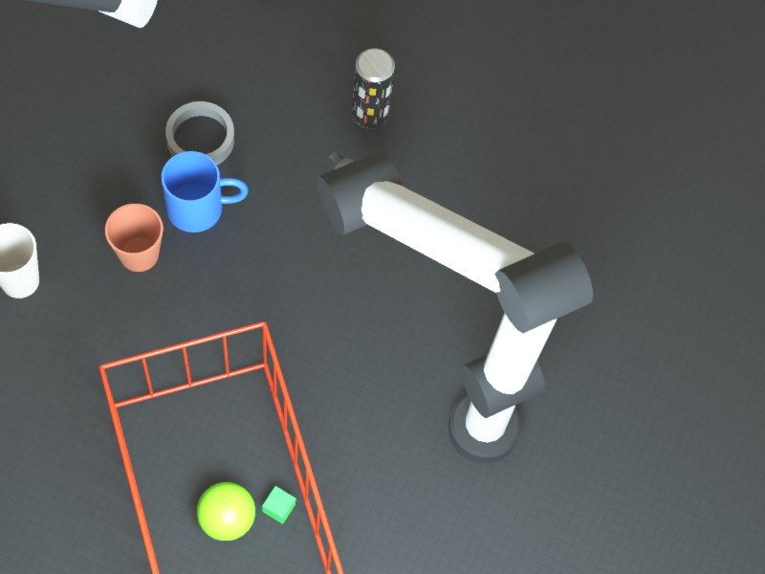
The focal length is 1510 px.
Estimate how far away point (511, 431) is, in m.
1.936
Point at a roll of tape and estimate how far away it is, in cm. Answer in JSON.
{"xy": [201, 111], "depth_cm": 212.4}
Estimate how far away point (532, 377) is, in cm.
176.6
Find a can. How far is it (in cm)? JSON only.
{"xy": [372, 88], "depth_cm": 203.9}
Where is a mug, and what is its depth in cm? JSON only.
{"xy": [196, 191], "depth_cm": 208.2}
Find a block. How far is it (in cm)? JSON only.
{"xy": [278, 504], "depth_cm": 188.4}
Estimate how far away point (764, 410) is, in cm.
200.6
